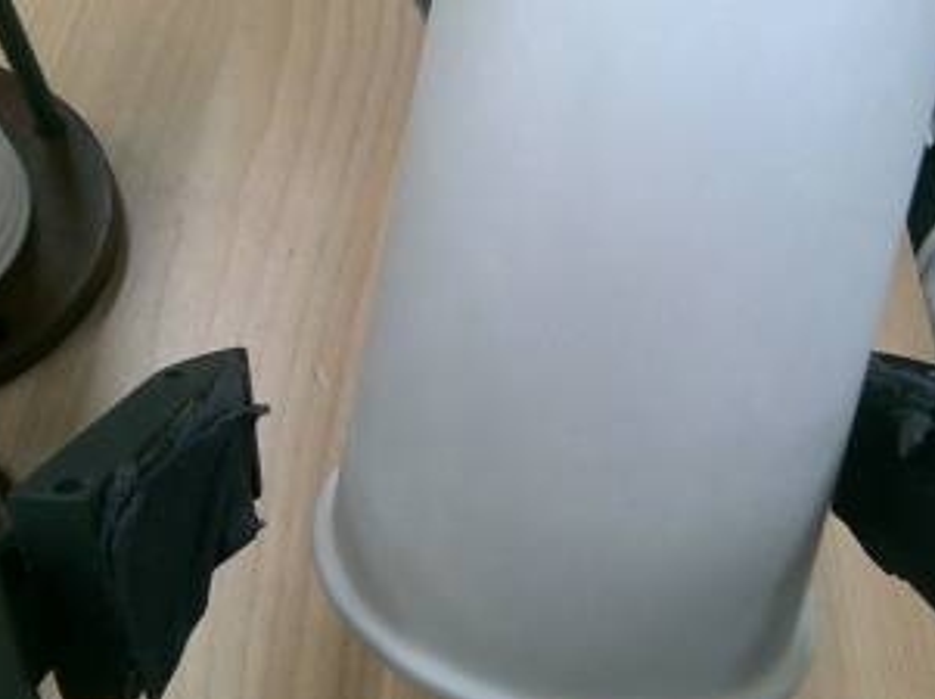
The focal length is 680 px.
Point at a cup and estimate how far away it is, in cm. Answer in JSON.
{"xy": [622, 340], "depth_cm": 6.7}
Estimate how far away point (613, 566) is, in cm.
7.2
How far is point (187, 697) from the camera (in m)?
0.153
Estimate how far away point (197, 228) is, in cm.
19.9
